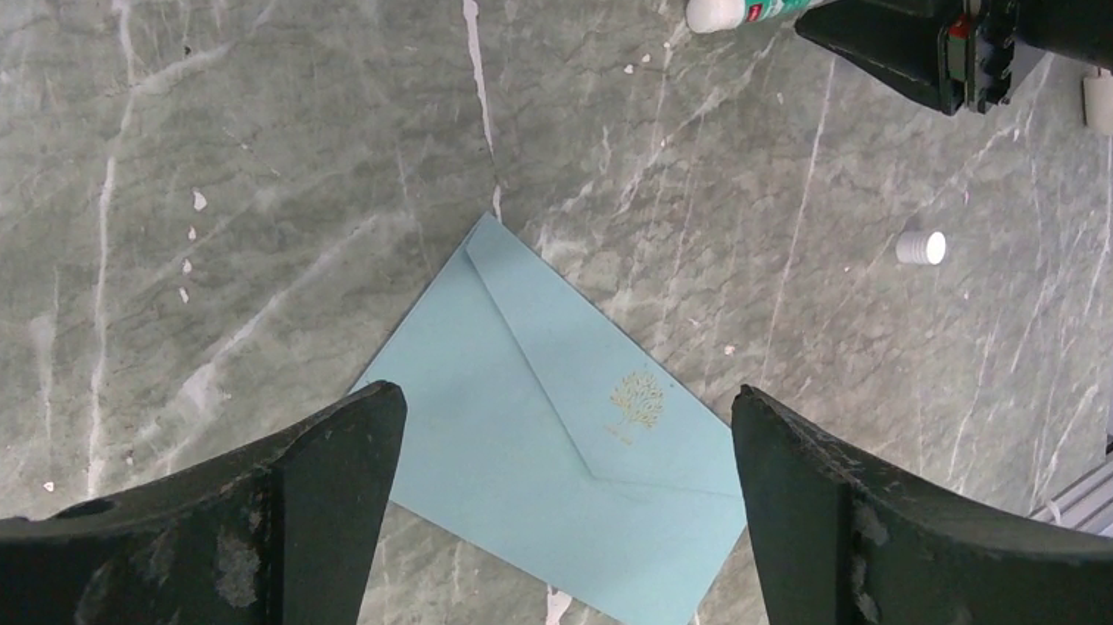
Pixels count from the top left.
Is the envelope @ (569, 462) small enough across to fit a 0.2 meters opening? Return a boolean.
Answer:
true
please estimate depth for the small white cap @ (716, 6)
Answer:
27.8 centimeters
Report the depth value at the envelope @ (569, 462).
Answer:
28.3 centimeters
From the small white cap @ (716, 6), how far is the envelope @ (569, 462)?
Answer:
21.1 centimeters
